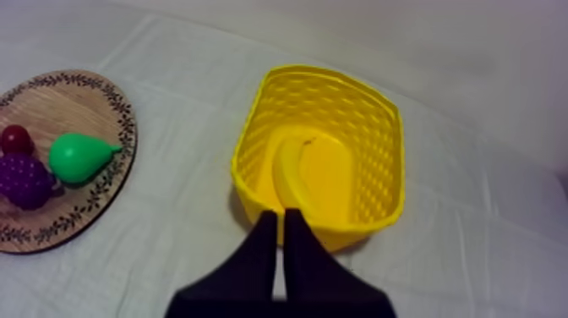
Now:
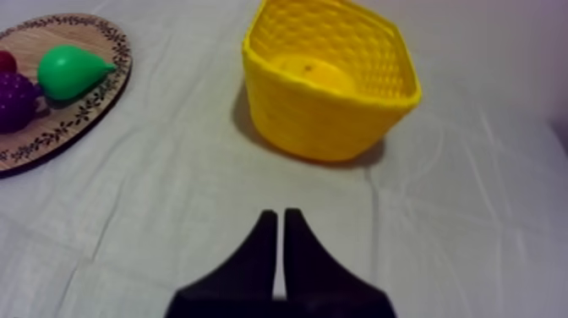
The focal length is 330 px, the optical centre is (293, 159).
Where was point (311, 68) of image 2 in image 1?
[311, 141]
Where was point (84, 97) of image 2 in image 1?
[94, 180]
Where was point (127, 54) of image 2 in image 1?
[131, 130]
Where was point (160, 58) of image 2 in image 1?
[163, 132]
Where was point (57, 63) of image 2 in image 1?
[66, 153]
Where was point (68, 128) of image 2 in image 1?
[81, 215]
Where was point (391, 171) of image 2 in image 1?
[374, 258]
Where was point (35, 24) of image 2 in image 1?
[44, 81]
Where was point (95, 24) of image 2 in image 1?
[102, 87]
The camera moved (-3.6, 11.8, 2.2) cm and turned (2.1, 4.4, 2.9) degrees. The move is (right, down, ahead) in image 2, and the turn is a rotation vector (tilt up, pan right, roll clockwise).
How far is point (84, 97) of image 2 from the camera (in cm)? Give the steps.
Match in image 1: (94, 180)
Lens distortion: too large to triangulate
Estimated depth ≈ 30.5 cm
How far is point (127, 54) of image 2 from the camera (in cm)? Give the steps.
Match in image 1: (131, 130)
Lens distortion: too large to triangulate
Estimated depth ≈ 36.0 cm
